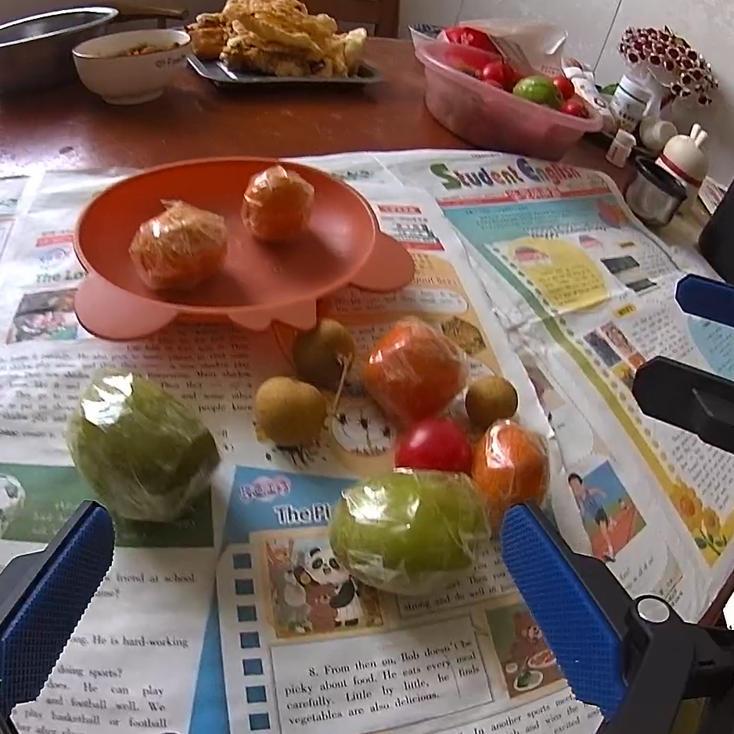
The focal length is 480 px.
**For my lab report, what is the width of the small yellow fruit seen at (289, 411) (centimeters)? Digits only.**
2.7

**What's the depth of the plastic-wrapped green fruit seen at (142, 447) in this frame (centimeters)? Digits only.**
13.8

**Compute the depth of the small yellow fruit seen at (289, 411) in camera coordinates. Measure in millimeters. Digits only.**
178

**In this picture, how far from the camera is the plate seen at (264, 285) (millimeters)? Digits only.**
240

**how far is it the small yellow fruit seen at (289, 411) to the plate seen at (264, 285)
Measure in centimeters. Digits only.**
8.8

